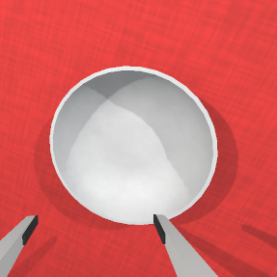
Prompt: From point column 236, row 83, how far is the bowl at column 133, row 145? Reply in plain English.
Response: The 3D distance between point column 236, row 83 and the bowl at column 133, row 145 comes to 10.1 cm.

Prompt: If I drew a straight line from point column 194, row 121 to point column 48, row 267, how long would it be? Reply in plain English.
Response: The real-world distance between point column 194, row 121 and point column 48, row 267 is approximately 26.2 cm.

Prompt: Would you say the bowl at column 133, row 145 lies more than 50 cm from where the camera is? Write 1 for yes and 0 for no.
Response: 0

